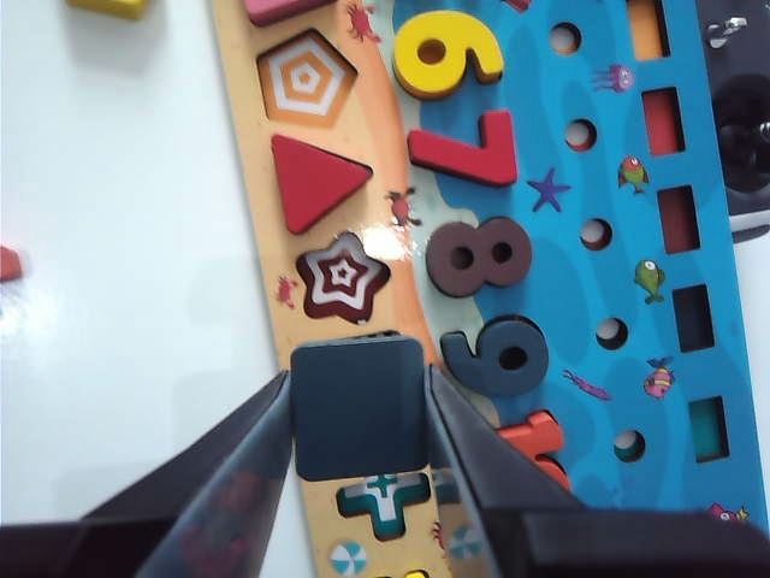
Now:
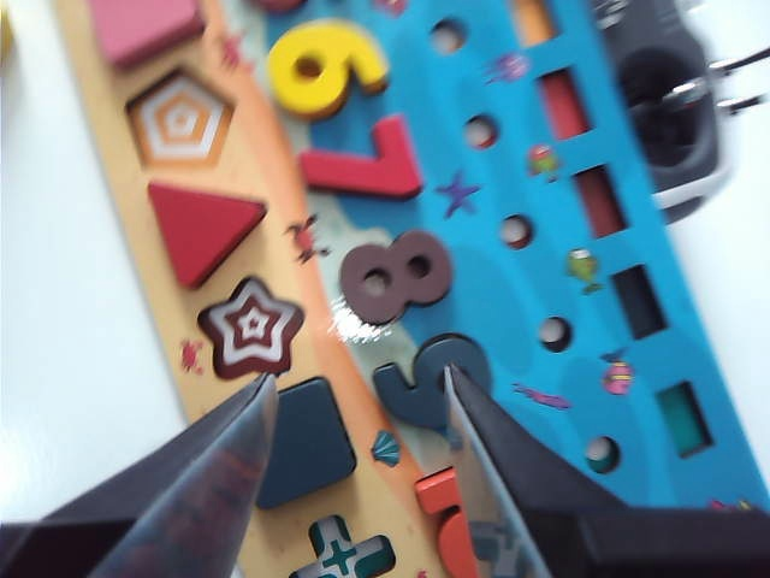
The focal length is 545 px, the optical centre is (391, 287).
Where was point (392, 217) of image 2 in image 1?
[484, 201]
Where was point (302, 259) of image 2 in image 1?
[396, 225]
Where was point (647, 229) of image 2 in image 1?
[715, 252]
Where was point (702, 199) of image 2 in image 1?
[768, 228]
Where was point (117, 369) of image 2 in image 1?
[219, 294]
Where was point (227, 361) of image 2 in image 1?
[316, 302]
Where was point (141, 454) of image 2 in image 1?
[230, 371]
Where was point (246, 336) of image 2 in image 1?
[334, 283]
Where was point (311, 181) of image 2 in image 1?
[416, 157]
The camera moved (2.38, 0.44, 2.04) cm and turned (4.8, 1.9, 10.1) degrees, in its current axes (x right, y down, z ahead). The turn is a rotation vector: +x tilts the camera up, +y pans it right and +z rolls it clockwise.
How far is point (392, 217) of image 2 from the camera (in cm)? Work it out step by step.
In image 1: (484, 201)
Lens distortion: small
Without the rotation = (484, 201) rotated by (-4.8, -1.9, -10.1) degrees = (452, 234)
Parallax in x = 452 - 392 = 60 px
Pixels from centre = 452 - 391 = 61 px
Depth = (focal length * move right - pixels from centre * move ahead) / parallax = (545 * 2.38 - 61 * 2.04) / 60 = (1297.1 - 124.44) / 60 = 1172.66 / 60 = 19.5 cm
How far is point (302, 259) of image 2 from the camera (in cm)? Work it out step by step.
In image 1: (396, 225)
Lens distortion: small
Without the rotation = (396, 225) rotated by (-4.8, -1.9, -10.1) degrees = (371, 272)
Parallax in x = 371 - 302 = 69 px
Pixels from centre = 371 - 391 = -20 px
Depth = (focal length * move right - pixels from centre * move ahead) / parallax = (545 * 2.38 - (-20) * 2.04) / 69 = (1297.1 - (-40.8)) / 69 = 1337.9 / 69 = 19.4 cm
